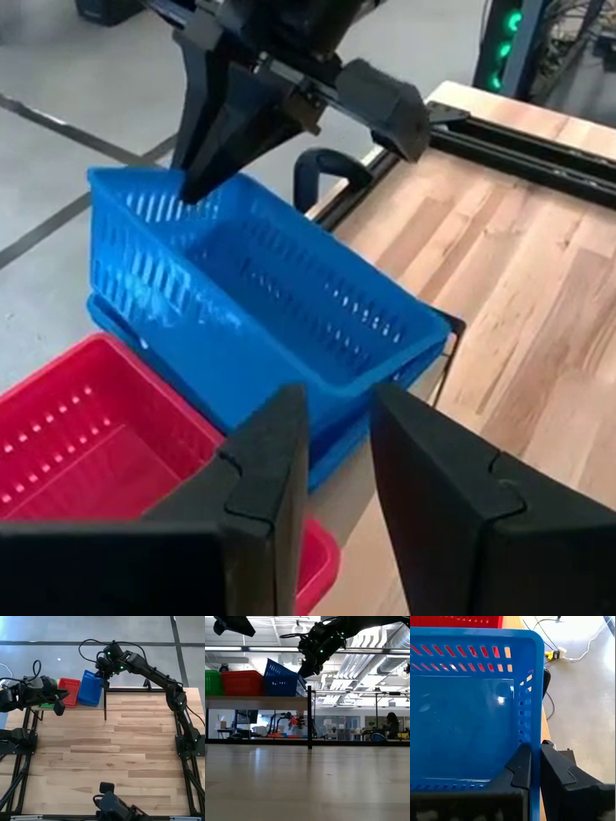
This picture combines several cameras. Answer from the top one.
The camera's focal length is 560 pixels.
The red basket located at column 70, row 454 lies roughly 21.8 cm from the fingertips.
